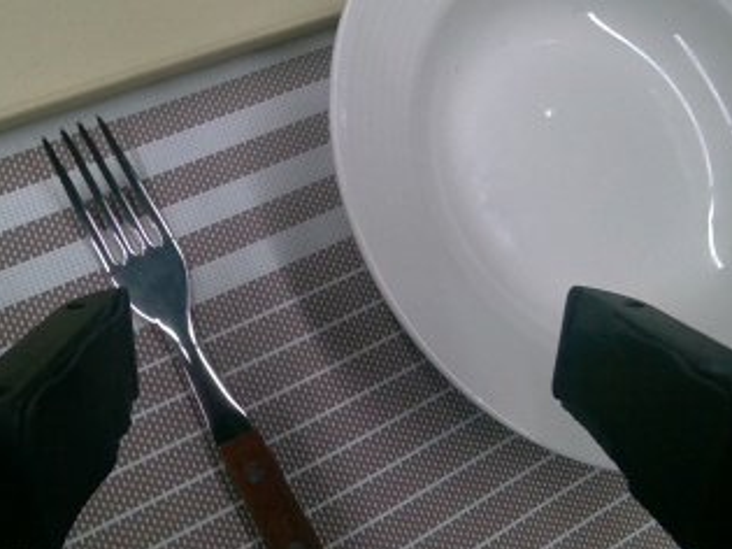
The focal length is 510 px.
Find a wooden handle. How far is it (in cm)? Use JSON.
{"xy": [284, 526], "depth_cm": 15.7}
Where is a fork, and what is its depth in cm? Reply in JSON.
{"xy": [138, 250], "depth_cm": 16.5}
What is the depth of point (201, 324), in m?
0.167
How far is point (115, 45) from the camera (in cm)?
17.1
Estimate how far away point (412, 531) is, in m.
0.171
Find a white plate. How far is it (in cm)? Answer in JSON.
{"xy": [561, 131], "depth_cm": 19.3}
